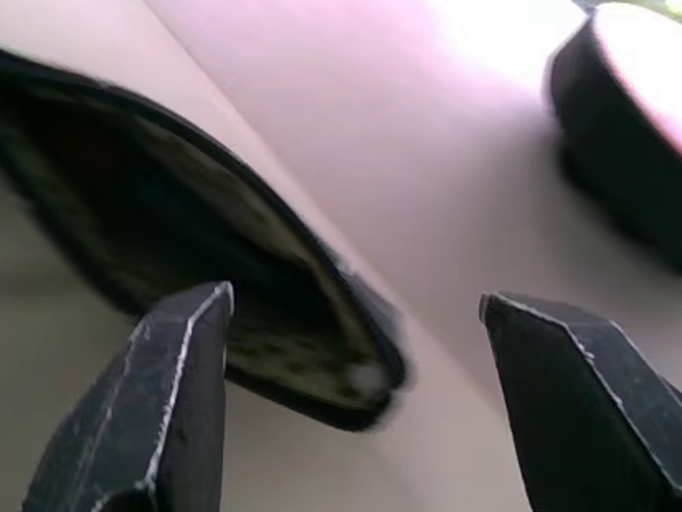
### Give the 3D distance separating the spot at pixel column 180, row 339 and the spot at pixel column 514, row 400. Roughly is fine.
It comes to 2 inches.

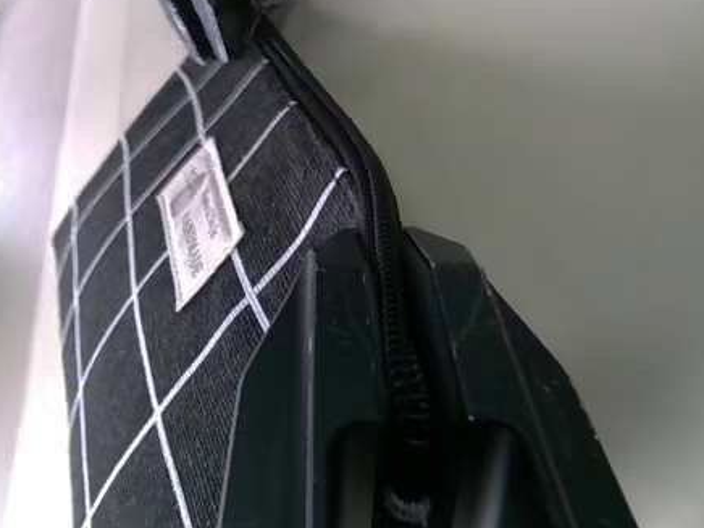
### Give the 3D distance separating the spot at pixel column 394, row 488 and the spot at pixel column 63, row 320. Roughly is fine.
It comes to 7 inches.

